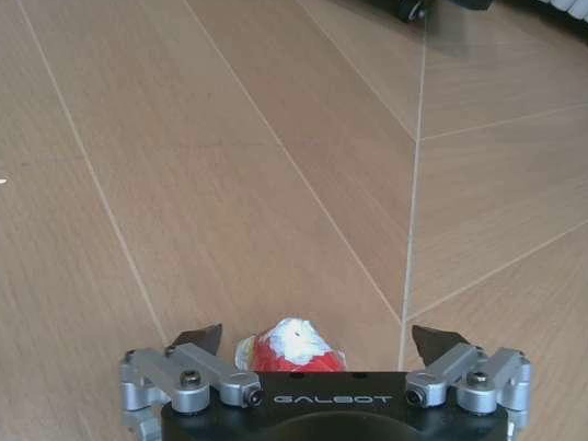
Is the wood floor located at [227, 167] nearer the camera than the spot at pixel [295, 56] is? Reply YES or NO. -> YES.
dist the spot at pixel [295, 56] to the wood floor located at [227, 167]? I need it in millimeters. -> 174 mm.
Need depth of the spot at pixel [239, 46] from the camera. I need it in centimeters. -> 40.6 cm.
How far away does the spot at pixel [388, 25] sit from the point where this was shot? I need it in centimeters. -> 53.4 cm.
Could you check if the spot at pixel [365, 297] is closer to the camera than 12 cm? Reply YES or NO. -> NO.
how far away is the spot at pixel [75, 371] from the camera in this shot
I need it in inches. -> 8.1 in.
